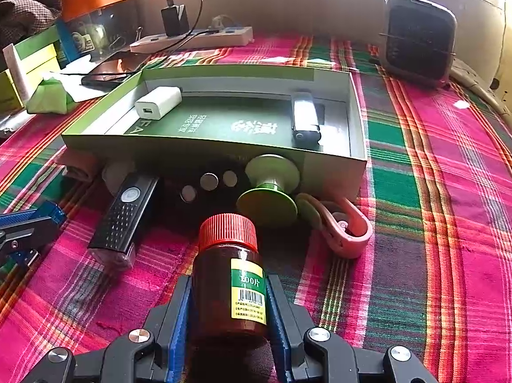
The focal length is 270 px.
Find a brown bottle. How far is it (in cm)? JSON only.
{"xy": [228, 310], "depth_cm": 9.3}
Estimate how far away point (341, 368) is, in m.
0.062
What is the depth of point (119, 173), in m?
0.186
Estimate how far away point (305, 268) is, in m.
0.142
